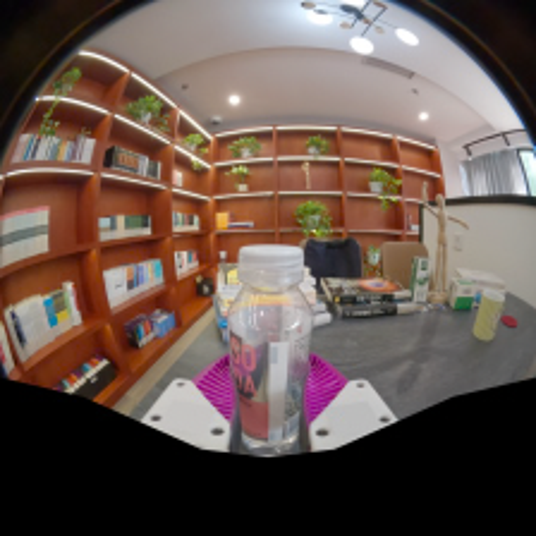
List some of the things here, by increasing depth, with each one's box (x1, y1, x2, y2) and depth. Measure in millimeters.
- green and white box: [409, 256, 431, 304]; 475 mm
- wooden mannequin figure: [424, 182, 469, 304]; 485 mm
- black office chair: [304, 237, 361, 294]; 1105 mm
- green potted plant: [182, 134, 208, 172]; 1946 mm
- green potted plant: [368, 168, 402, 211]; 2071 mm
- green potted plant: [306, 134, 330, 156]; 2124 mm
- green potted plant: [227, 136, 261, 158]; 2247 mm
- green potted plant: [294, 201, 333, 237]; 2314 mm
- wooden bookshelf: [0, 50, 445, 407]; 2359 mm
- green potted plant: [225, 165, 249, 191]; 2374 mm

